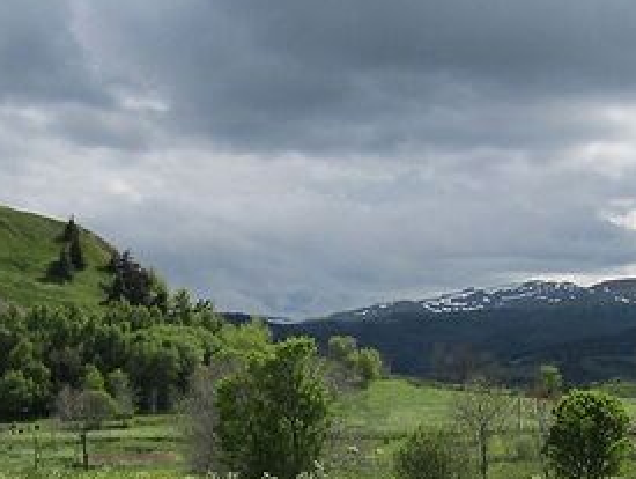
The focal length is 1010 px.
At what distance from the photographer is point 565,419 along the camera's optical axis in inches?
1818

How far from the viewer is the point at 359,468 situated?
58.0 meters

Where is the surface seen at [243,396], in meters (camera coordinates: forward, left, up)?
(46.89, 3.51, -7.48)

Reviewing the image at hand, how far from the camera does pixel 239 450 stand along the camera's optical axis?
46.5 m

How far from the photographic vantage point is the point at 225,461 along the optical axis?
48427 mm

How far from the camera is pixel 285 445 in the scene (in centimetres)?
4560

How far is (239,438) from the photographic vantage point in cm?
4651

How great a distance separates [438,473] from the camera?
4888 cm

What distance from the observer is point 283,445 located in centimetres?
4560

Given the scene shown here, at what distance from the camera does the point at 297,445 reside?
4587cm
